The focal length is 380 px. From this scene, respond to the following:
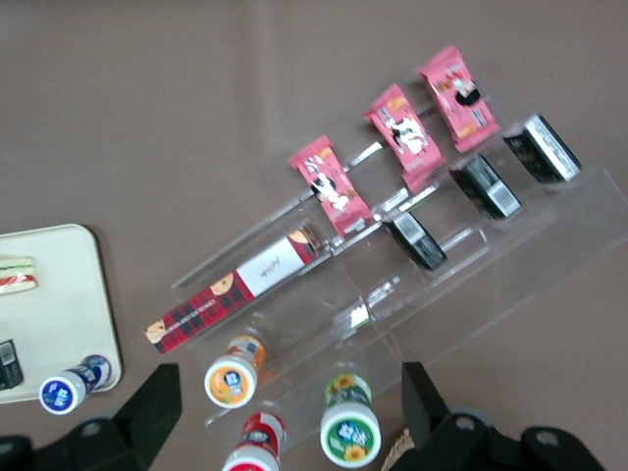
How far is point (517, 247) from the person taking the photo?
0.527 meters

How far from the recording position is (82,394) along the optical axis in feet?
1.720

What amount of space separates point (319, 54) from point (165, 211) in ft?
1.058

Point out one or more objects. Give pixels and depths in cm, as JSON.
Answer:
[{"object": "pink snack packets", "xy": [392, 132], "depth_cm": 47.3}, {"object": "small round cups", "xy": [231, 377], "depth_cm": 40.3}]

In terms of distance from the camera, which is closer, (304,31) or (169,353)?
(304,31)

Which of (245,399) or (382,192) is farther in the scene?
(382,192)

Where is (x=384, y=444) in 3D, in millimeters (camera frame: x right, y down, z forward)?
(101, 321, 579)

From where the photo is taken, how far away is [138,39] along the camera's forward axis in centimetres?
54.8

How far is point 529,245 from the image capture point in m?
0.503

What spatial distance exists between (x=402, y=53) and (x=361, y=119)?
0.107 m

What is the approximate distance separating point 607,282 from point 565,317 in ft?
0.252

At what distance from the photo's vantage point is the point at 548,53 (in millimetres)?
516

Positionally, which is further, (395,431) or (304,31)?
(395,431)

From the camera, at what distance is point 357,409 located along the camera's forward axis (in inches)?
13.53

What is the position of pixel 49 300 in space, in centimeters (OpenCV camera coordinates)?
(-42.4, 10.2, 59.0)

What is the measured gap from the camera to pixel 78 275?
0.584 meters

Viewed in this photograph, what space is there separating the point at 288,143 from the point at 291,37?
0.149m

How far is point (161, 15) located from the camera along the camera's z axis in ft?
1.783
